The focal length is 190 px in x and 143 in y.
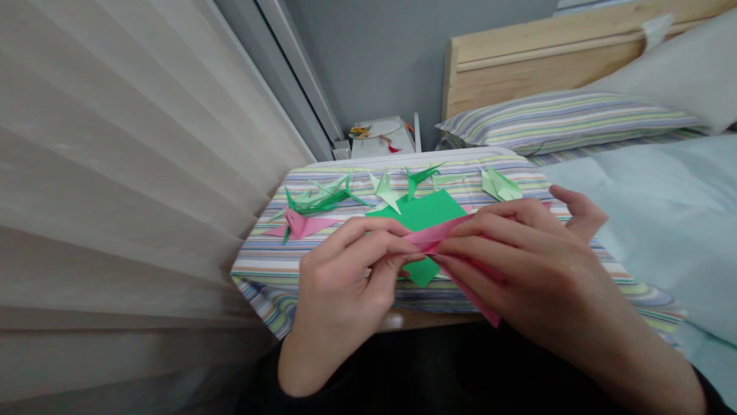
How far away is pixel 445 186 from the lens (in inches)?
13.47

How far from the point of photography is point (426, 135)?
1123mm

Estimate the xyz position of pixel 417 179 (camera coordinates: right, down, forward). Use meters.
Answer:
(0.089, -0.067, 0.341)

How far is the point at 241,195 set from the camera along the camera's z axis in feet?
1.193

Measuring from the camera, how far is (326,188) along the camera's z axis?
0.356m

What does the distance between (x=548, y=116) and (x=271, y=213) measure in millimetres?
870

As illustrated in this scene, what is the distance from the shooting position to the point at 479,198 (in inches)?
11.75

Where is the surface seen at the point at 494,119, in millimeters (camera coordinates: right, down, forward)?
(409, -377, 605)

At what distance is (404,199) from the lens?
12.80 inches

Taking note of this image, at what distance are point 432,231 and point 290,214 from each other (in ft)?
0.774

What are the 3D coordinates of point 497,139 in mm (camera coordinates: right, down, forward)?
(390, -270, 558)

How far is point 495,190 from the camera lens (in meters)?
0.289

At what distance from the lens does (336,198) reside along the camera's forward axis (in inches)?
13.58

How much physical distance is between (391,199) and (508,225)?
22.3 cm

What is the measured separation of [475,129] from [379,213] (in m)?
0.606

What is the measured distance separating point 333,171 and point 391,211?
7.84 inches

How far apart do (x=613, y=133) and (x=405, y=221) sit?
2.761 feet

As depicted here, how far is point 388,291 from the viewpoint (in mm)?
130
